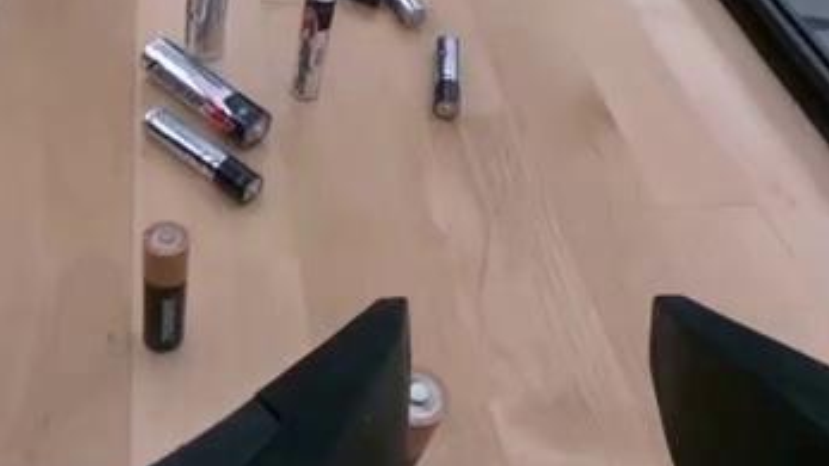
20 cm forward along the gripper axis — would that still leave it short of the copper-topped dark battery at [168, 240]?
No
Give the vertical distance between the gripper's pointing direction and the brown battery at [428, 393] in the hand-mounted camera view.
Down: 3.9 cm
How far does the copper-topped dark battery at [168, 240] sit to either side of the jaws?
Left: 7.6 cm
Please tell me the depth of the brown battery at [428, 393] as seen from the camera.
16.0 cm
